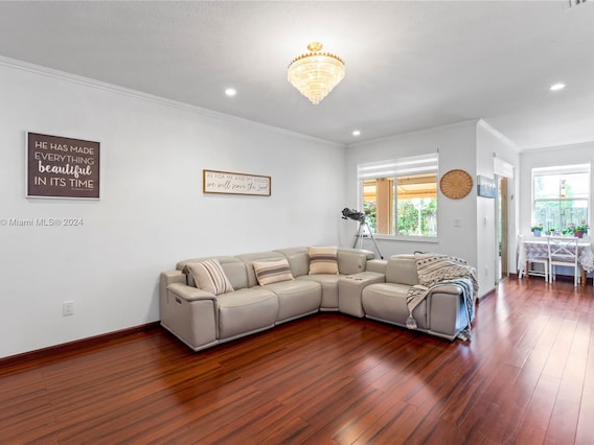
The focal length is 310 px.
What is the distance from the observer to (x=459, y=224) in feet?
15.6

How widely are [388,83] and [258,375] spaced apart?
306 centimetres

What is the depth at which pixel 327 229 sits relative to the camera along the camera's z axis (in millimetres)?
5899

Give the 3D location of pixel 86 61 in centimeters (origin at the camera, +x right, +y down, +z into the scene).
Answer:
(-187, -143, 268)

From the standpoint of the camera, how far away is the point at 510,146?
6295mm

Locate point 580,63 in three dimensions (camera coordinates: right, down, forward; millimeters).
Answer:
(2560, -1442, 2938)

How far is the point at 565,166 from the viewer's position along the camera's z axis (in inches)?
255

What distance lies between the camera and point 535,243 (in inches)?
245

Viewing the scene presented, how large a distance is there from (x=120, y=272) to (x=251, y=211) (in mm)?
1915

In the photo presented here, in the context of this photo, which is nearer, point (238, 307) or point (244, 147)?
point (238, 307)

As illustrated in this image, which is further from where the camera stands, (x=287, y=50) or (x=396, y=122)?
(x=396, y=122)

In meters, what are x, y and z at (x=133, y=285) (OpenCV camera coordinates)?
(-1.82, 0.70, 3.38)

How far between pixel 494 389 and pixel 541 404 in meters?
0.27

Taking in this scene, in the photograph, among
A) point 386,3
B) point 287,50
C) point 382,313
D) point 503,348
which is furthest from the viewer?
point 382,313

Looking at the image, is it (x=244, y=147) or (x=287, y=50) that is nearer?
(x=287, y=50)

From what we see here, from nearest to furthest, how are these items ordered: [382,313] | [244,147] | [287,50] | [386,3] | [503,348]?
[386,3] → [287,50] → [503,348] → [382,313] → [244,147]

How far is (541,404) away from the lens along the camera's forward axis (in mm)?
2235

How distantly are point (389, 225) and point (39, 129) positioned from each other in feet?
16.9

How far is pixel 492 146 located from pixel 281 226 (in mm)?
3677

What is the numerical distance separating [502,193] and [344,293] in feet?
14.7

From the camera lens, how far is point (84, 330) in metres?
3.04

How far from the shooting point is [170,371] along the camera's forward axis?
2.61m

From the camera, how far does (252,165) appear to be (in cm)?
459
